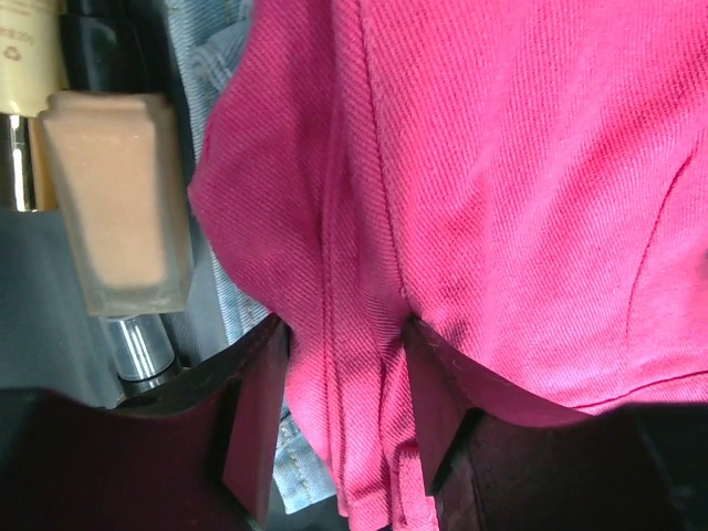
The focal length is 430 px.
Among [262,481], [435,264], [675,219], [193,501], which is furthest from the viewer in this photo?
[675,219]

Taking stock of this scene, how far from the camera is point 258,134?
0.385 ft

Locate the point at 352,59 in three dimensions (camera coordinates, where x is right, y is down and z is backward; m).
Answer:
(-0.001, -0.050, -0.102)

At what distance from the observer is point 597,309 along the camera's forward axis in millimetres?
162

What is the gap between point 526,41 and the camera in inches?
4.35

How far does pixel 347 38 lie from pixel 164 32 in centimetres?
7.1

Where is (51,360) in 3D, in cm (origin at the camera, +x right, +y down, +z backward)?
(-11.7, 3.5, -16.5)

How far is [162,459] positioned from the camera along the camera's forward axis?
0.166 ft

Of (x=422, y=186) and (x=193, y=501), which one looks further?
(x=422, y=186)

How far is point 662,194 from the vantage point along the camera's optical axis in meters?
0.15

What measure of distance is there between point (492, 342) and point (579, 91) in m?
0.09

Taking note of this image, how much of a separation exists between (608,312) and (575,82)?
89 millimetres

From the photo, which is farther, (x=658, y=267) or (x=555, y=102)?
(x=658, y=267)

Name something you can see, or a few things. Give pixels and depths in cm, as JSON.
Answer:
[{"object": "beige bottle", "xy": [116, 199], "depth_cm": 13.1}, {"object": "pink garment", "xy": [498, 166], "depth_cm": 12.8}]

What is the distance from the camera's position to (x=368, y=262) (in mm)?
130

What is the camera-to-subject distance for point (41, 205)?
134mm

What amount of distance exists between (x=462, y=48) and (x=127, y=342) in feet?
0.48

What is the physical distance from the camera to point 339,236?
13.0 cm
